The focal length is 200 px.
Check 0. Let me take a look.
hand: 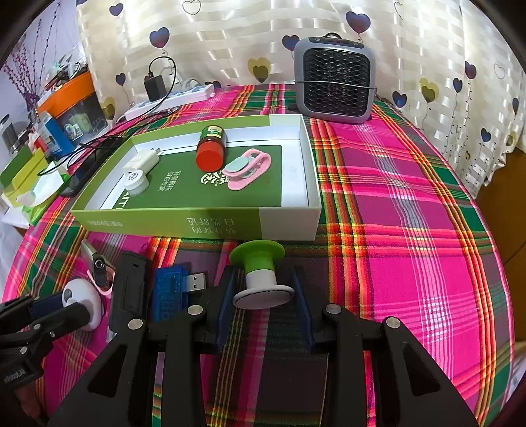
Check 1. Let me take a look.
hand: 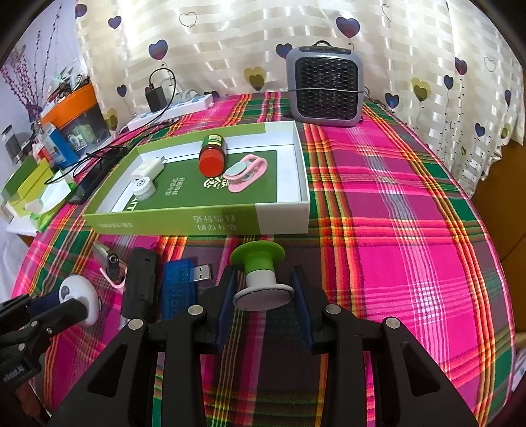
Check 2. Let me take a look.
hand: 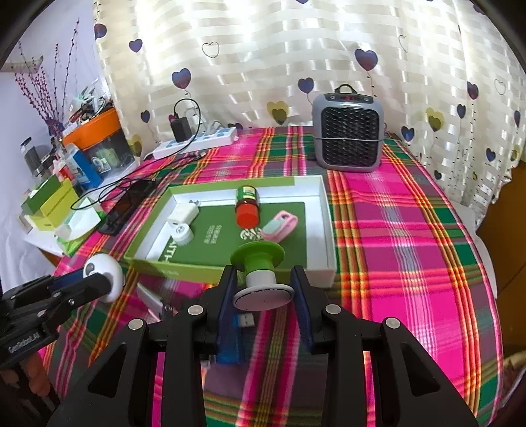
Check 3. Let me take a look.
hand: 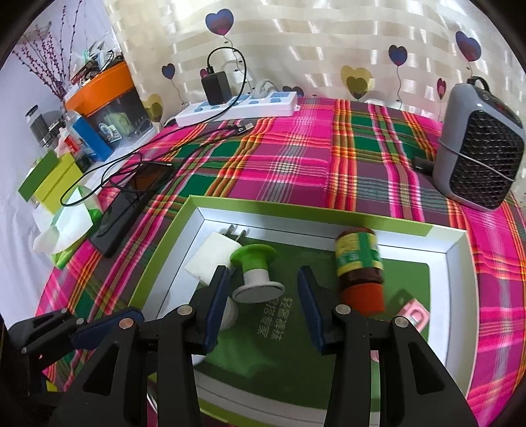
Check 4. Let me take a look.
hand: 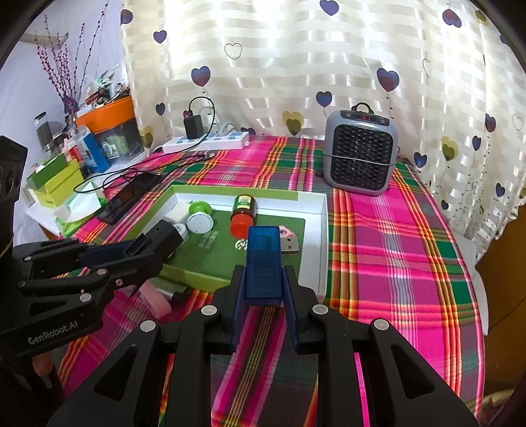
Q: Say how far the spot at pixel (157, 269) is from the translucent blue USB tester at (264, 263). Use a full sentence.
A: The spot at pixel (157, 269) and the translucent blue USB tester at (264, 263) are 3.1 inches apart.
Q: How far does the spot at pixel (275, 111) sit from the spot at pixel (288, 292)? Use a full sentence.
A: The direct distance between the spot at pixel (288, 292) and the spot at pixel (275, 111) works out to 20.8 inches.
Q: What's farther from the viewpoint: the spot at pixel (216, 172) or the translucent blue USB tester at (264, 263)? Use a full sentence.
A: When the spot at pixel (216, 172) and the translucent blue USB tester at (264, 263) are compared by camera distance, the farther is the spot at pixel (216, 172).
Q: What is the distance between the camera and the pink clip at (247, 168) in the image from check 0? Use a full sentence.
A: In camera coordinates, the pink clip at (247, 168) in the image from check 0 has a depth of 6.7 inches.
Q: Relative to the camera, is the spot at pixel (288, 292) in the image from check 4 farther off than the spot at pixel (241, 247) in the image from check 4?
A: no
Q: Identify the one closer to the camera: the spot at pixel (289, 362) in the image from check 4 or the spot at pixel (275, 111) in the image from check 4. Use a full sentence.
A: Comparing how far the spot at pixel (289, 362) in the image from check 4 and the spot at pixel (275, 111) in the image from check 4 are from the camera, the nearer is the spot at pixel (289, 362) in the image from check 4.
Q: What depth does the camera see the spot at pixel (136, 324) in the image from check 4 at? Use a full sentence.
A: Looking through the camera, the spot at pixel (136, 324) in the image from check 4 is about 6.5 inches away.
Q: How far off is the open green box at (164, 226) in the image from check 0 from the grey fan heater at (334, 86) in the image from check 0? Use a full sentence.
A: The actual distance between the grey fan heater at (334, 86) in the image from check 0 and the open green box at (164, 226) in the image from check 0 is close to 10.5 inches.
